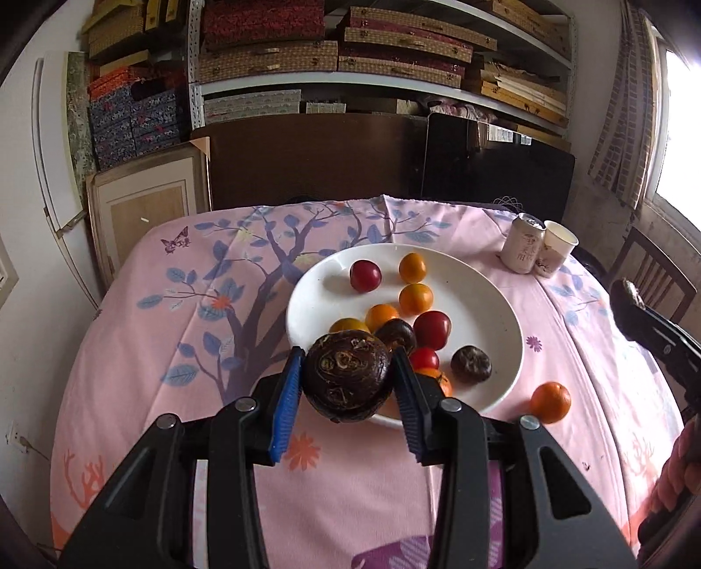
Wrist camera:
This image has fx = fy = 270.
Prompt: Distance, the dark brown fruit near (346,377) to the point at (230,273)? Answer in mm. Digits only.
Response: 303

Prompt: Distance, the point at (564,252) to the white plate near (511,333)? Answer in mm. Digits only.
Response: 226

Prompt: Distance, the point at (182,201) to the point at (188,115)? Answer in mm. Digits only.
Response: 381

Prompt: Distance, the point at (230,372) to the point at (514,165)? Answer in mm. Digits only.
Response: 1346

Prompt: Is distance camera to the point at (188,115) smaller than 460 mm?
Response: nope

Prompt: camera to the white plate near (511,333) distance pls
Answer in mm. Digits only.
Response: 260

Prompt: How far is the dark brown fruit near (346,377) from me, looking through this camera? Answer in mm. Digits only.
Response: 101

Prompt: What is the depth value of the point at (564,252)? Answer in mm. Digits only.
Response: 342

